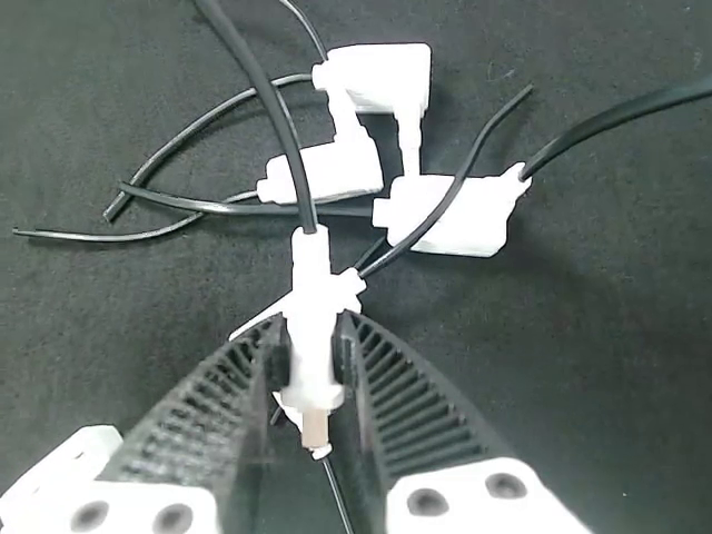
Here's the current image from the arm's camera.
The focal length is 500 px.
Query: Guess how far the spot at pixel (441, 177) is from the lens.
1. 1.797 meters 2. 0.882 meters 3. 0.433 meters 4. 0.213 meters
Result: 4.
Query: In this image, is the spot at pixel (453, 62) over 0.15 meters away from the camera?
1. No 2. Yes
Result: 2.
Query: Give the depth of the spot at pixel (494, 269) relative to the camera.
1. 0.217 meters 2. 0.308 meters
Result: 1.
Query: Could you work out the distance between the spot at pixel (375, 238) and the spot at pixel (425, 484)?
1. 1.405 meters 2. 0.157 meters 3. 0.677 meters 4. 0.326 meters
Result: 2.
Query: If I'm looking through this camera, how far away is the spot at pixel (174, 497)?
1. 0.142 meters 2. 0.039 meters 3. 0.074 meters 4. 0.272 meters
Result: 3.
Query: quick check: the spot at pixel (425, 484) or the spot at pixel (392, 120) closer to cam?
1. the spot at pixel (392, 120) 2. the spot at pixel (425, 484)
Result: 2.
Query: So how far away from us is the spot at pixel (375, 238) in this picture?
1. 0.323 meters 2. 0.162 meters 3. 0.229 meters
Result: 3.
